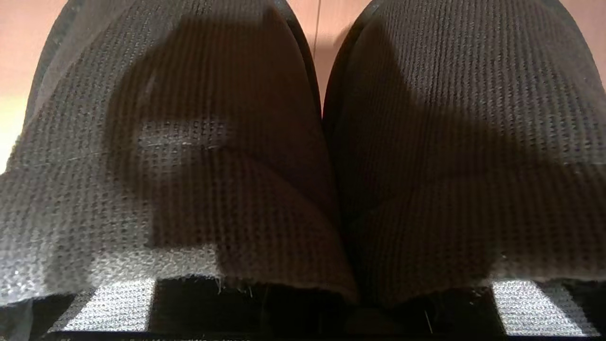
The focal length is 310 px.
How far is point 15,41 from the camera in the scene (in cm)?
25.0

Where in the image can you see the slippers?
[303,156]
